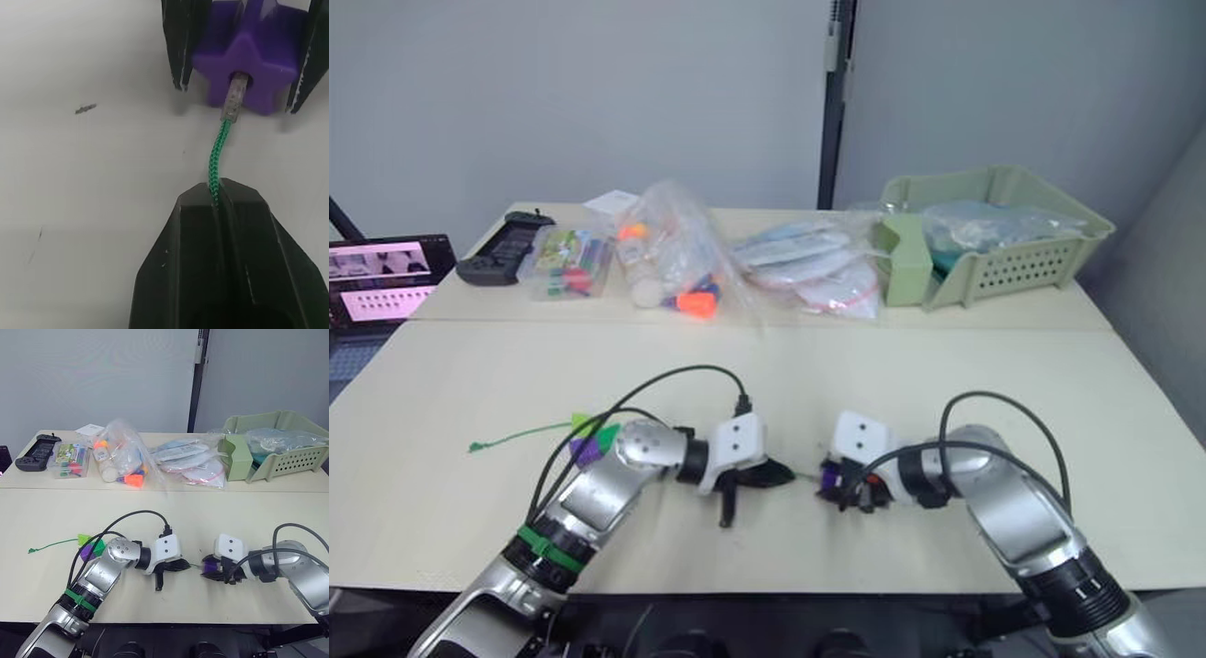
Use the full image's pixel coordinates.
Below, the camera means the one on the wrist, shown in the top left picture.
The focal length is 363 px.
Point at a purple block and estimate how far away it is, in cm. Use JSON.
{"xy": [248, 48], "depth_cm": 10.3}
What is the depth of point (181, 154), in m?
0.123
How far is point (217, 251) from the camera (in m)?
0.066
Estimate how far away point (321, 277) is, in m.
0.064
